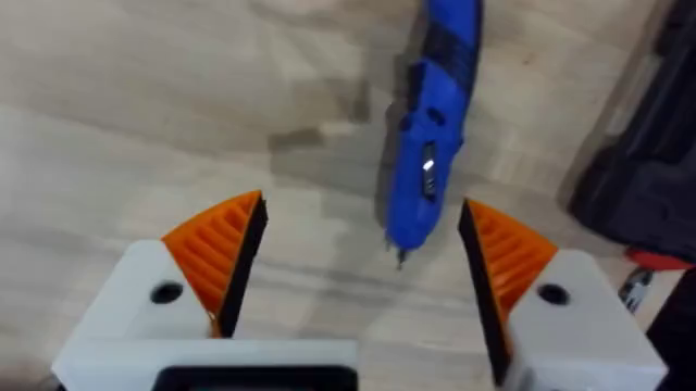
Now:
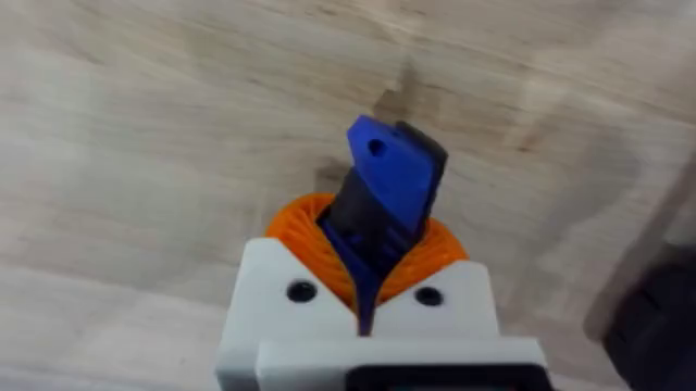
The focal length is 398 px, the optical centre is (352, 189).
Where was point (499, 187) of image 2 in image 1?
[509, 89]
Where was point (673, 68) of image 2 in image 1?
[614, 14]
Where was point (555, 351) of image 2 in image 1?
[538, 215]
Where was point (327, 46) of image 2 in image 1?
out of view
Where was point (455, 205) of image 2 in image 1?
[480, 101]
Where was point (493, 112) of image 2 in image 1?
[508, 35]
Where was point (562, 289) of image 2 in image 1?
[545, 166]
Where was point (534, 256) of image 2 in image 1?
[528, 141]
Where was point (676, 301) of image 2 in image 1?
[616, 165]
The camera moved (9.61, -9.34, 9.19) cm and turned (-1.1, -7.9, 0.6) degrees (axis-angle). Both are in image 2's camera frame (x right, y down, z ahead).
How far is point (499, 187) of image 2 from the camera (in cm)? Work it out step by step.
Match in image 1: (509, 89)
Lens distortion: small
Without the rotation = (509, 89) rotated by (1.1, 7.9, -0.6) degrees = (576, 72)
Parallax in y = 72 - 187 = -115 px
Pixels from centre = 72 - 189 = -117 px
Depth = (focal length * move down - pixels from centre * move ahead) / parallax = (398 * (-9.34) - (-117) * 9.19) / (-115) = (-3717.32 - (-1075.23)) / (-115) = -2642.09 / (-115) = 23.0 cm
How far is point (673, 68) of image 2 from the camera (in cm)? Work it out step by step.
Match in image 1: (614, 14)
Lens distortion: small
Without the rotation = (614, 14) rotated by (1.1, 7.9, -0.6) degrees = (702, -19)
Parallax in y = -19 - 68 = -87 px
Pixels from centre = -19 - 189 = -208 px
Depth = (focal length * move down - pixels from centre * move ahead) / parallax = (398 * (-9.34) - (-208) * 9.19) / (-87) = (-3717.32 - (-1911.52)) / (-87) = -1805.8 / (-87) = 20.8 cm
